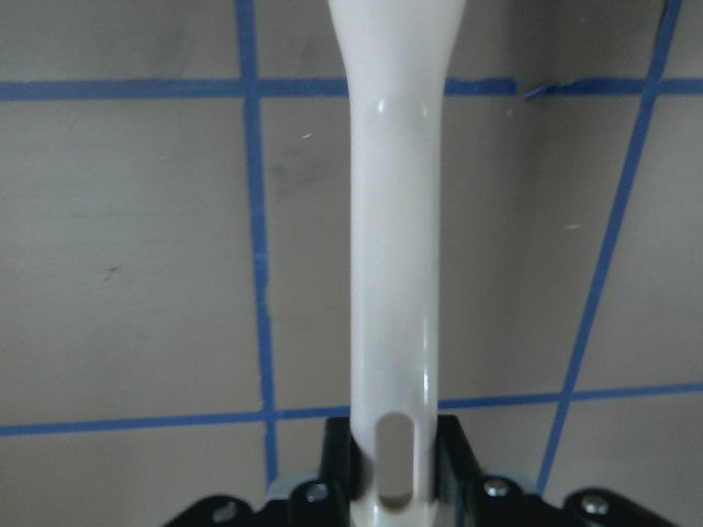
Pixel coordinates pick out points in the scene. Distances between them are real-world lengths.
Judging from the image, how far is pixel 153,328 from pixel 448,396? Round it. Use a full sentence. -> The 3D distance between pixel 153,328 and pixel 448,396 comes to 23 cm.
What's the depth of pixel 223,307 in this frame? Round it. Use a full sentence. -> From the viewpoint of this photo, pixel 223,307 is 35 cm away.
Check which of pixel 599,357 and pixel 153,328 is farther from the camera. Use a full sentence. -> For pixel 599,357 versus pixel 153,328, the deeper object is pixel 599,357.
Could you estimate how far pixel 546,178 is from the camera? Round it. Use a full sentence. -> Measured from the camera, pixel 546,178 is 33 cm away.
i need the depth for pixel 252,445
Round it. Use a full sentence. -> From where the picture was taken, pixel 252,445 is about 40 cm away.
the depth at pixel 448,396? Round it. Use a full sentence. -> The estimated depth of pixel 448,396 from the camera is 40 cm.
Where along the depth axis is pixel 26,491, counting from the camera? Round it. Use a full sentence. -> Pixel 26,491 is at a depth of 40 cm.
